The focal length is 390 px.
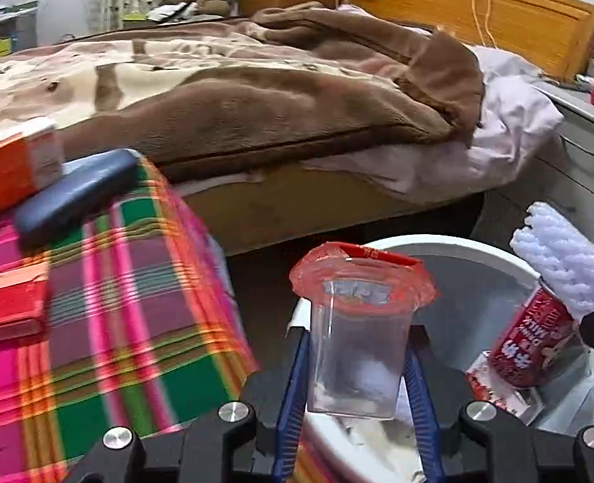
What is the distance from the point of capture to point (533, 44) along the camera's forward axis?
951mm

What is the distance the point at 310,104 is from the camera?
673 millimetres

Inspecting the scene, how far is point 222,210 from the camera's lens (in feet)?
2.168

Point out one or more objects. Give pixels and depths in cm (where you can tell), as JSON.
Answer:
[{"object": "orange box", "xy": [7, 165]}, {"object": "dark case", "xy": [74, 197], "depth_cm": 32.0}, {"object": "bed", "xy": [236, 89], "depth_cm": 65.5}, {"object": "clear plastic cup", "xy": [357, 343]}, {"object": "white trash bin", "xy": [491, 251], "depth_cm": 31.3}, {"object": "plaid-covered table", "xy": [46, 394], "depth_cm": 19.3}]

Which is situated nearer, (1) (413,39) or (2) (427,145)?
(2) (427,145)

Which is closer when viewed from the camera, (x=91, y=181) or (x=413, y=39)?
(x=91, y=181)

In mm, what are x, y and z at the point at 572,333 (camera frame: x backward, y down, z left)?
(-233, 71, -203)

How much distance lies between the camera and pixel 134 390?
20.6 centimetres

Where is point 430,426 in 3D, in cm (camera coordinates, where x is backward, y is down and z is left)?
(-7.3, 4.0, -2.7)

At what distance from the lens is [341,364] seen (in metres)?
0.108

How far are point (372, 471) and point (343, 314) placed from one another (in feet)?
0.384

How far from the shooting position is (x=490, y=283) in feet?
1.044

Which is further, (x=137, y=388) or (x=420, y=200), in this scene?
(x=420, y=200)

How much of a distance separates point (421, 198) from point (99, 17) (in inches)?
95.84

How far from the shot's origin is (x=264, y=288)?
0.903 meters

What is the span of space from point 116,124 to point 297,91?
0.333 metres

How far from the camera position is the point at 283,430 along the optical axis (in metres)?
0.075

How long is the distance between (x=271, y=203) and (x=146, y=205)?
35.5cm
